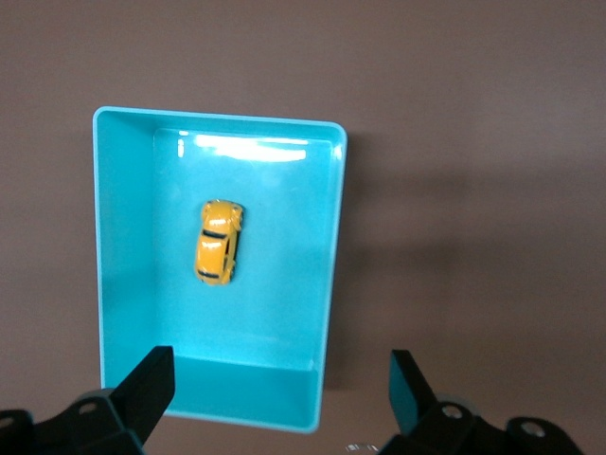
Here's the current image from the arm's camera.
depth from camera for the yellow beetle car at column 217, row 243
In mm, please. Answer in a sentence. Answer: The yellow beetle car at column 217, row 243 sits about 429mm away.
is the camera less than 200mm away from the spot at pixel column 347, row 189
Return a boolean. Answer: false
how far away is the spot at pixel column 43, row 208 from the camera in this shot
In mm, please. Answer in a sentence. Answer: I'd say 463mm.
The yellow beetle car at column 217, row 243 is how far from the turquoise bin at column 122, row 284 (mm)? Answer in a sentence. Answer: They're about 112mm apart.
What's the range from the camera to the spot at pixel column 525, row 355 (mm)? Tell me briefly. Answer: 451mm from the camera.
